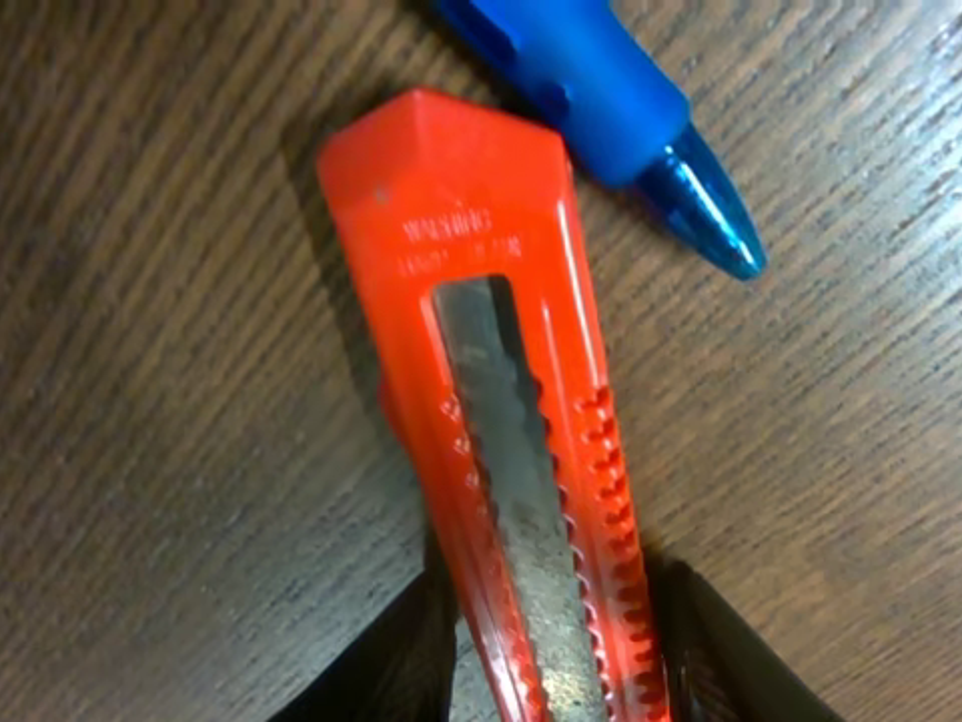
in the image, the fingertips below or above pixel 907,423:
Below.
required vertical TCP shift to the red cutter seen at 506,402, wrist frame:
Up by 36 millimetres.
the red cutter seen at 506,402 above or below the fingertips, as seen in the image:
Above.
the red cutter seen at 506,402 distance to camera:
73 millimetres.
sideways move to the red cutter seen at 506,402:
Left by 6 millimetres.
